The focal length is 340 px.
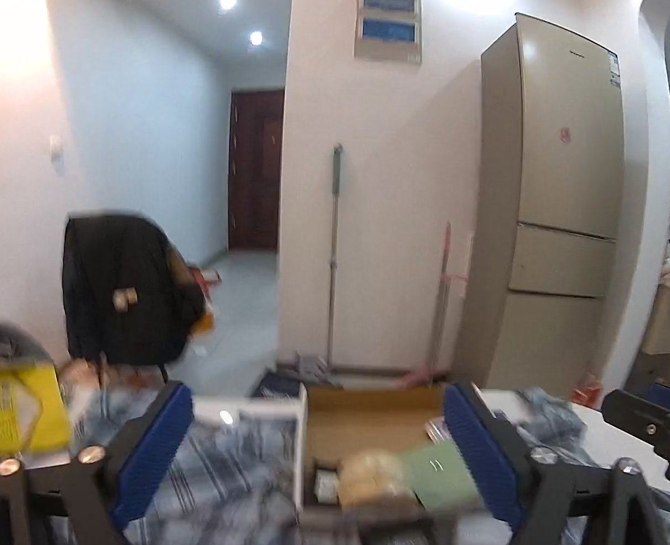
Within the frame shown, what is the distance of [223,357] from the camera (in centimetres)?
192.7

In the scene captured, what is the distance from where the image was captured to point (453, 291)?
164.9cm

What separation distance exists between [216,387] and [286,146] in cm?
126.6

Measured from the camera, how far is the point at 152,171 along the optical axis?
240.5 centimetres

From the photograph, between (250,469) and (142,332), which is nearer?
(250,469)

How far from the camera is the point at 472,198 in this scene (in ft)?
5.011

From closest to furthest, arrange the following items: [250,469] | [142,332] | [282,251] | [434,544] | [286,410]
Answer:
[434,544] < [250,469] < [286,410] < [142,332] < [282,251]

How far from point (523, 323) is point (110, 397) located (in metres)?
1.320

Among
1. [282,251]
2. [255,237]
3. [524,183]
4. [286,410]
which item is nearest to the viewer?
[286,410]

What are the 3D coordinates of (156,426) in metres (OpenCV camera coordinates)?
(-0.050, 0.043, 0.078)

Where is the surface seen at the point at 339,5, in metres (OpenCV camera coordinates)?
(0.042, -1.336, 1.304)

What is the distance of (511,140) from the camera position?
110.7cm

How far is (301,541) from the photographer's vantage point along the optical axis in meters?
0.239

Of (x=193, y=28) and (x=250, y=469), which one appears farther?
(x=193, y=28)

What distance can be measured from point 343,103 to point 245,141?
2968 millimetres

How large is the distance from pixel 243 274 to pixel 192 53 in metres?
2.456

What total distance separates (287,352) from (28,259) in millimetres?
1523

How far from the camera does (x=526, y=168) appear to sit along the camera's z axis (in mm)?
1018

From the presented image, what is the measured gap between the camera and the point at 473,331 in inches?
58.18

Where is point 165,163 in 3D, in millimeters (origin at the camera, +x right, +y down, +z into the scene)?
(-1469, -976, 2593)

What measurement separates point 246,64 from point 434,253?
3548 millimetres

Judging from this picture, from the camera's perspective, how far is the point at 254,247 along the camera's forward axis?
14.301 feet

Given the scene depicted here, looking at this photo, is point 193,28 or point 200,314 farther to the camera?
point 193,28
